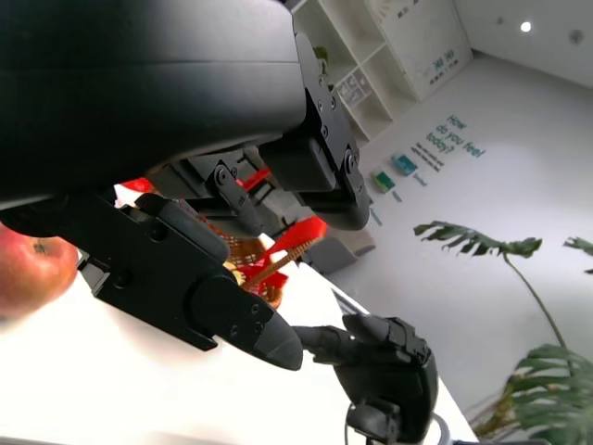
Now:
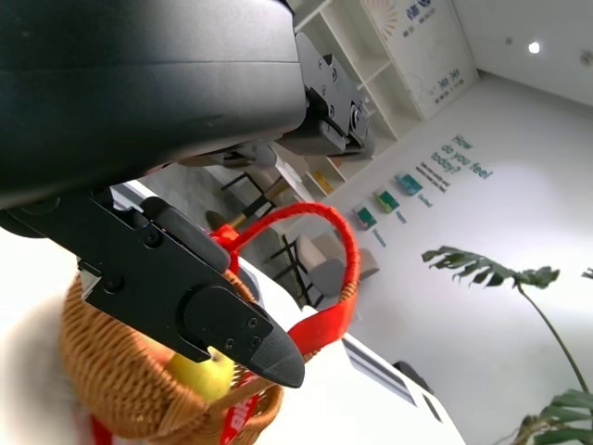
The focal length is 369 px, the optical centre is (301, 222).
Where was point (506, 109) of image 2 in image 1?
[499, 89]
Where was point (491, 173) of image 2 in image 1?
[483, 152]
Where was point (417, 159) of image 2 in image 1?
[412, 140]
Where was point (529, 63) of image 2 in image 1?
[522, 42]
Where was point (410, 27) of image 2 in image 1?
[404, 8]
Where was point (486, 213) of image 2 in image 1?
[479, 191]
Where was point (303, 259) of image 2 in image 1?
hidden
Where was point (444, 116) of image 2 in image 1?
[438, 97]
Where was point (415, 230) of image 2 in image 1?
[410, 208]
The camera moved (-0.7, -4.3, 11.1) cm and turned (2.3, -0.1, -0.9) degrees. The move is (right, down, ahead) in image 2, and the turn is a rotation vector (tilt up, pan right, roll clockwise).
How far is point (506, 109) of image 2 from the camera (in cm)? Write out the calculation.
Match in image 1: (499, 89)
Lens distortion: small
Corrected for the turn = (499, 89) rotated by (-2.3, 0.1, 0.9) degrees = (499, 108)
Disparity in x = 499 - 506 = -7 px, too small to triangulate
Depth by eye ≈ 341.5 cm
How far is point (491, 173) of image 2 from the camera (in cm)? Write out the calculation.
Match in image 1: (483, 152)
Lens distortion: small
Corrected for the turn = (483, 152) rotated by (-2.3, 0.1, 0.9) degrees = (484, 170)
Disparity in x = 484 - 491 = -7 px, too small to triangulate
Depth by eye ≈ 315.1 cm
